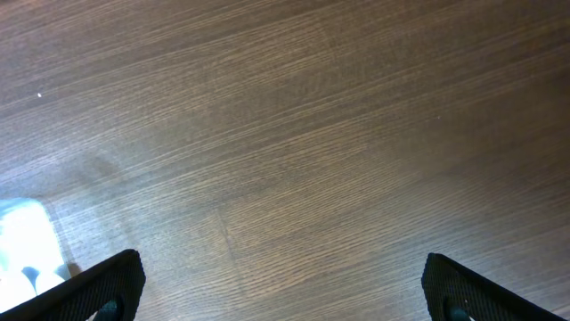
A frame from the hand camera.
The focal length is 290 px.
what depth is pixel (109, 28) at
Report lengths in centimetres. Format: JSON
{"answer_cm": 29.9}
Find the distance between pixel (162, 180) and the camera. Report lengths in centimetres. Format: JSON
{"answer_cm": 29.6}
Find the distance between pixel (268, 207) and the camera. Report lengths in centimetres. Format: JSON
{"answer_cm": 29.4}
